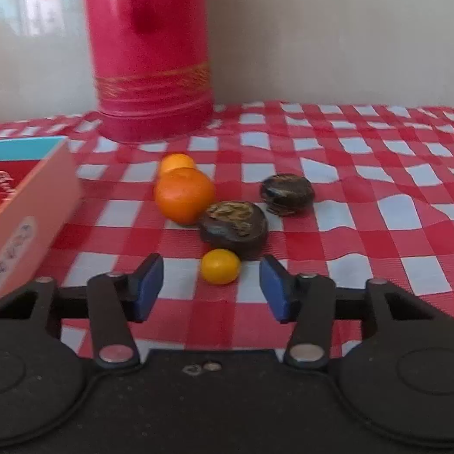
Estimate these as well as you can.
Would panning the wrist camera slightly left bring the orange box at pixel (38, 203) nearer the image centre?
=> yes
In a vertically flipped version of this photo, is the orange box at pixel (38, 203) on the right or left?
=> left
